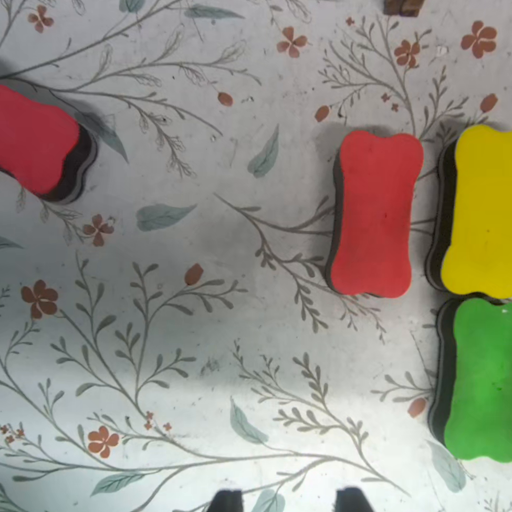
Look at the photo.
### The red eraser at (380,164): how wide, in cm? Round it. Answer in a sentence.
The real-world width of the red eraser at (380,164) is close to 3 cm.

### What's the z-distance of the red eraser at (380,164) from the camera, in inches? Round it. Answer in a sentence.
The estimated depth of the red eraser at (380,164) from the camera is 6 in.

